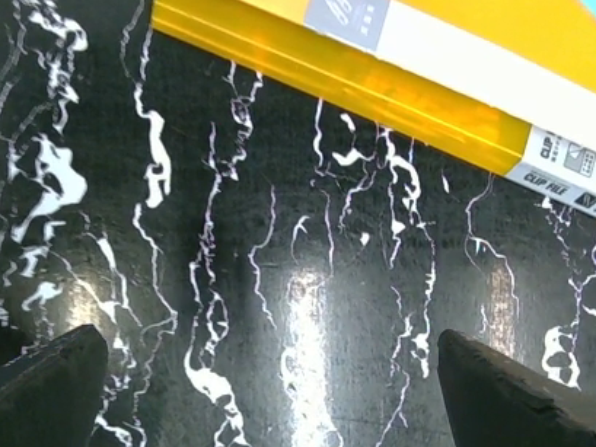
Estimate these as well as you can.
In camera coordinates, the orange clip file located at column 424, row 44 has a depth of 0.31 metres.
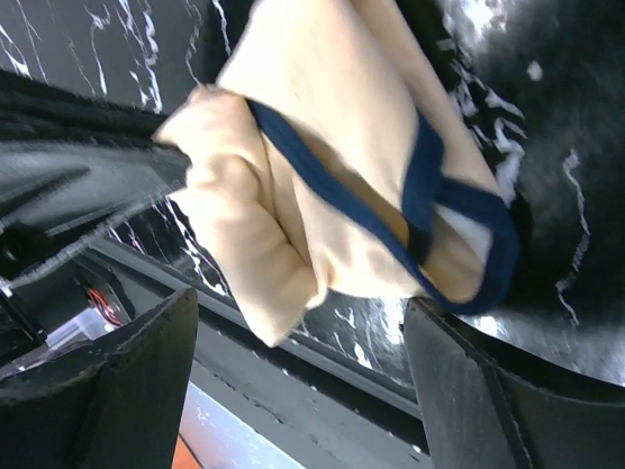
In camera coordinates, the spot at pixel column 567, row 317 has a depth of 0.11 metres.
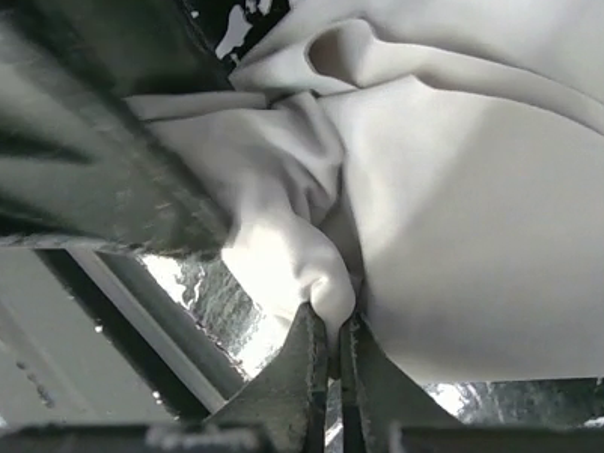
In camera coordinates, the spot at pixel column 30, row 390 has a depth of 0.27 metres.
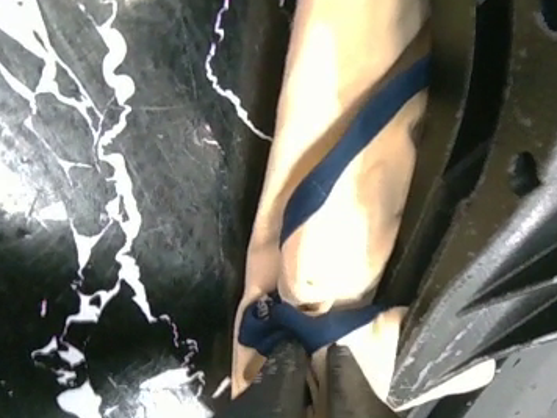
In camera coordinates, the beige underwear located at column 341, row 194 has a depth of 0.15 metres.
